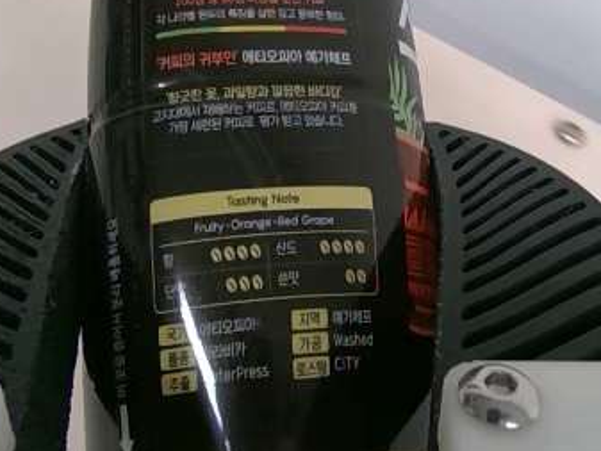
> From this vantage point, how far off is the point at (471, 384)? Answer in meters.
Approx. 0.07 m
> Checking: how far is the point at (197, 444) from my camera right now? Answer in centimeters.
Approx. 9 cm
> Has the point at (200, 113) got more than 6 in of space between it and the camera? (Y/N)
N
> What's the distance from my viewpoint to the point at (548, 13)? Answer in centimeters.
Approx. 35 cm
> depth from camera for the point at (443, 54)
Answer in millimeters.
Approx. 329 mm
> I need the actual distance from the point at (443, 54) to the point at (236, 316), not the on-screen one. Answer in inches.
Approx. 10 in
